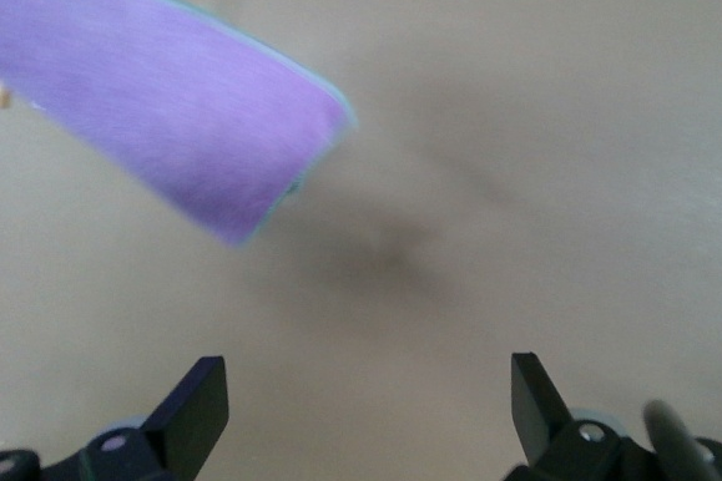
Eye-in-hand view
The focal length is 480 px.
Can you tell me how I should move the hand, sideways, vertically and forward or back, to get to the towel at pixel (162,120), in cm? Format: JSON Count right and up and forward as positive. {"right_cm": -9.6, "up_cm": 8.2, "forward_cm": 6.3}
